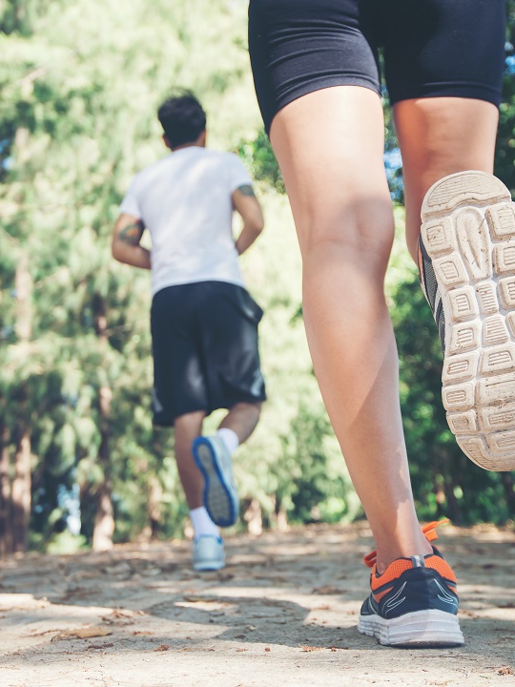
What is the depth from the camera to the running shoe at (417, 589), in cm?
151.4
